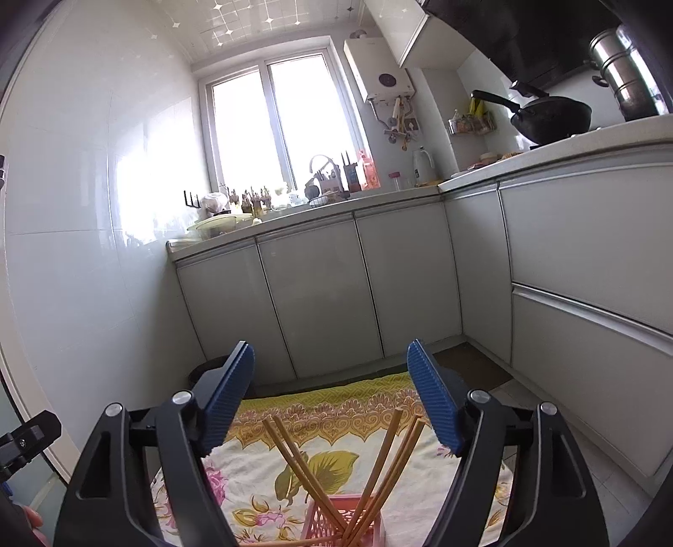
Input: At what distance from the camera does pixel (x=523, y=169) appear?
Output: Looks like 19.1 inches.
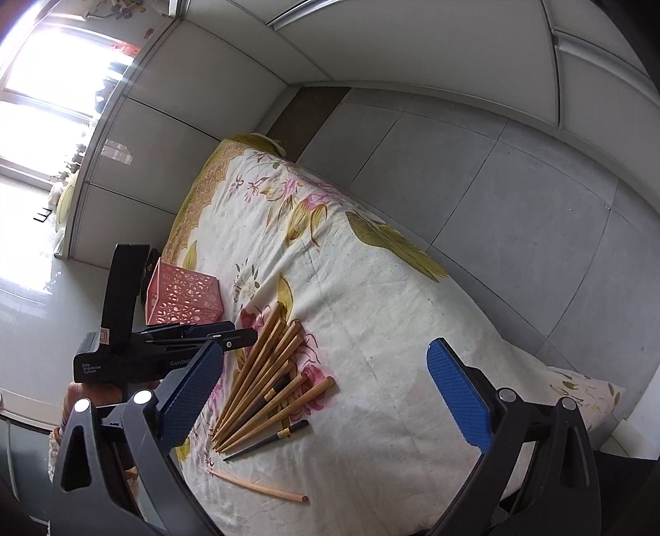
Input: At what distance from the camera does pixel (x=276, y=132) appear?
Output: Looks like 41.0 inches.
